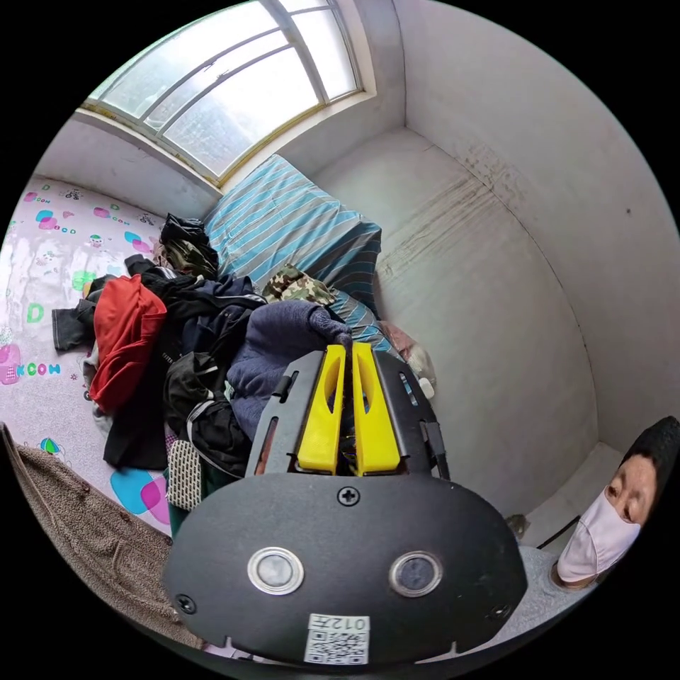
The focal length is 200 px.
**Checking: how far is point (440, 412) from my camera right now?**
1.60 metres.

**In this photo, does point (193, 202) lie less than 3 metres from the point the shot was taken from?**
Yes.

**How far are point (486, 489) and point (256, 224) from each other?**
3.20 metres.

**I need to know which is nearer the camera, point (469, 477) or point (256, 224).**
Point (256, 224).

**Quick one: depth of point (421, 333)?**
1.62 metres.

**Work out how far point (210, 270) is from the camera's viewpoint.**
1.04 metres.

